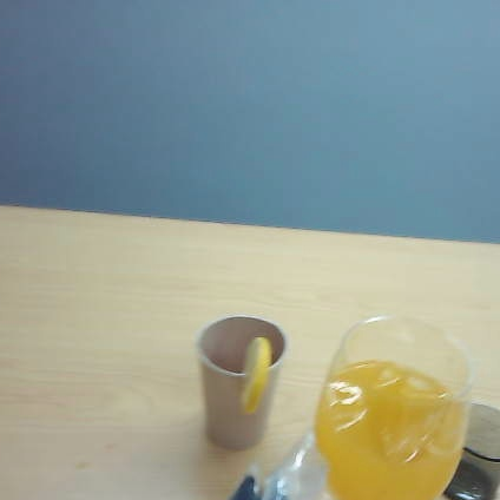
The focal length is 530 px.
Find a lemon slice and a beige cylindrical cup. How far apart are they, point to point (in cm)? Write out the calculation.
Lemon slice: at (258, 350), depth: about 37.3 cm
Beige cylindrical cup: at (235, 429), depth: about 42.8 cm
Difference in the image plane: about 7.4 cm
Depth difference = 42.8 - 37.3 = 5.5 cm
Total distance = sqrt(difference in the image plane^2 + depth difference^2) = sqrt(7.4^2 + 5.5^2) = 9.2 cm
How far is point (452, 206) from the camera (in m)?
1.924
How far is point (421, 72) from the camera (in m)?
1.640
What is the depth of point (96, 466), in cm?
41.8
